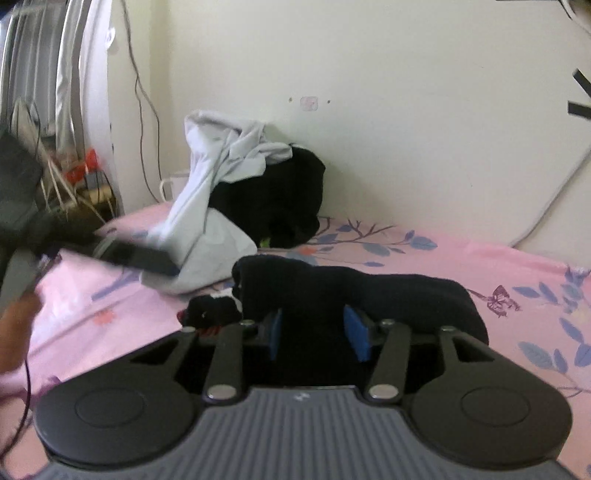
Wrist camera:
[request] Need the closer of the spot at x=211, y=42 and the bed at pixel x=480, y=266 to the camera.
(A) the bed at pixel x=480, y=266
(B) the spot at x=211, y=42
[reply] A
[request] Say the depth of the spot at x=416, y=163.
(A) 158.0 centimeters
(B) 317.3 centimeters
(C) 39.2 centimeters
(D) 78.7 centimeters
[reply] C
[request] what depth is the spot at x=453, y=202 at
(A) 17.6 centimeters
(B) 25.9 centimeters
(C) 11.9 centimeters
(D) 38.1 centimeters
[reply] D
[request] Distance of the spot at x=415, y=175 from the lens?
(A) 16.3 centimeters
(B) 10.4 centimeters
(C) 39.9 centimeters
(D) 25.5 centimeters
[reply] C
